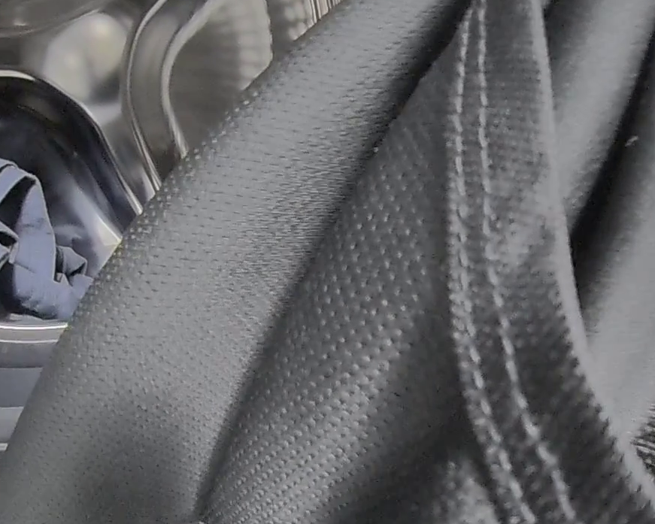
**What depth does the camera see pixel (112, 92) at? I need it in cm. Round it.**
33 centimeters.

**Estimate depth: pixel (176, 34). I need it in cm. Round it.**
34 centimeters or so.

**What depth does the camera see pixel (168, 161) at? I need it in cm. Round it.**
39 centimeters from the camera.

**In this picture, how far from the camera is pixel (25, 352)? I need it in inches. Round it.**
It's roughly 7 inches from the lens.

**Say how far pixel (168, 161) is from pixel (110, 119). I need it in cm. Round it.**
Around 7 centimeters, point to point.

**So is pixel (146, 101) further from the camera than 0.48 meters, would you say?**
no

